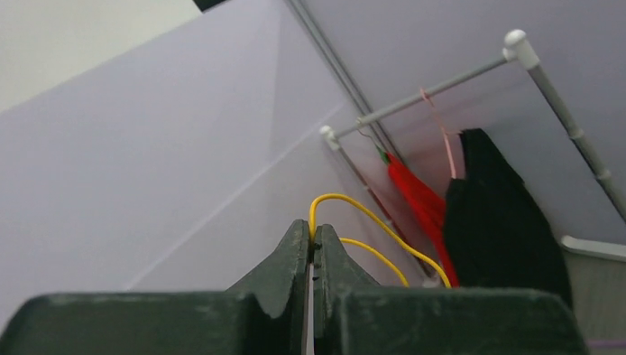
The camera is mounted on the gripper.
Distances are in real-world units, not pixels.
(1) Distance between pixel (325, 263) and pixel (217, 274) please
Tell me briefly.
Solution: ~72.4 cm
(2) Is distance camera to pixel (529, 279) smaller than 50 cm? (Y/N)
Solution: N.
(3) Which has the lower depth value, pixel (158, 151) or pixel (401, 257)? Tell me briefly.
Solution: Pixel (158, 151) is nearer.
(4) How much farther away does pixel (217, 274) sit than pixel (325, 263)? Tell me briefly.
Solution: Close to 67.6 cm.
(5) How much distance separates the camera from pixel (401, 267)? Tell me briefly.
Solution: Roughly 107.0 cm.
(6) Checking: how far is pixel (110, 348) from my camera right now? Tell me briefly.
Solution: Close to 3.2 cm.
